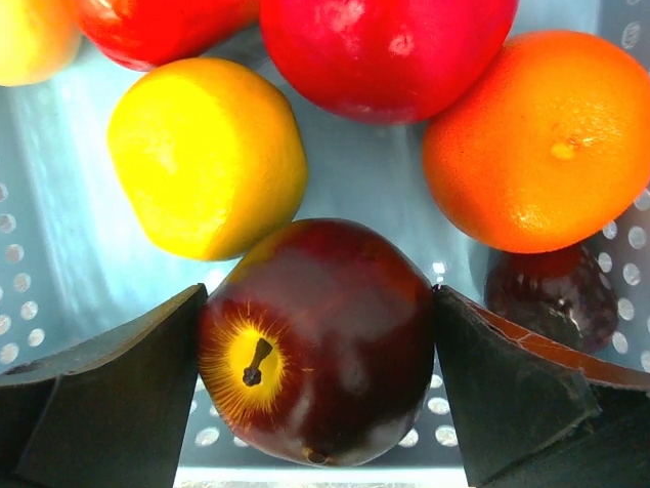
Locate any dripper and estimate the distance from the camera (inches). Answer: not in the image
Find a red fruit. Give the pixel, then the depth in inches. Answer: <386, 49>, 4.3in
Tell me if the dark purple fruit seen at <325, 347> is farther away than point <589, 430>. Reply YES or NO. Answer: YES
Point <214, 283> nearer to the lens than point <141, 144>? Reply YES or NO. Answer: NO
